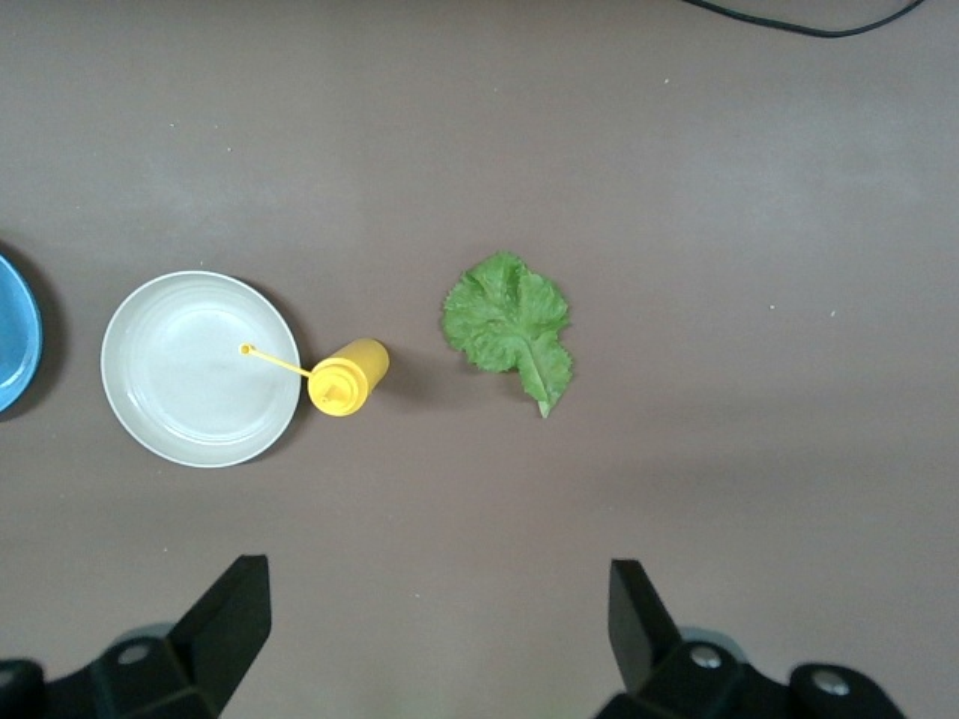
To centre the blue plate at (21, 336) in view, should the wrist camera pan left or right?
Answer:
left
If this photo were printed as a transparency, would the blue plate at (21, 336) appear on the left or right when viewed face-up?
Answer:
left
